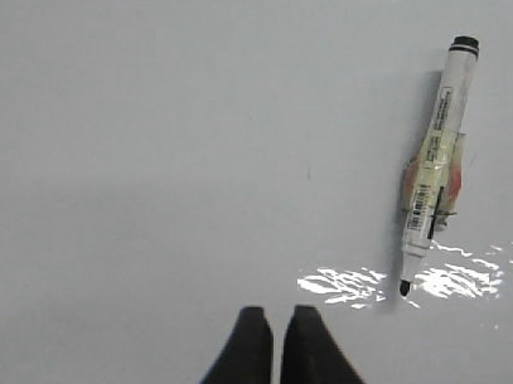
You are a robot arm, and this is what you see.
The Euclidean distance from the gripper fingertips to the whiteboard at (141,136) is 23.8 cm.
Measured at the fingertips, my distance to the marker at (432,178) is 21.4 cm.
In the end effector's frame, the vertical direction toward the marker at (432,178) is down.
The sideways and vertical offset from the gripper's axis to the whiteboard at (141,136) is 7.0 cm to the left and 2.7 cm down.
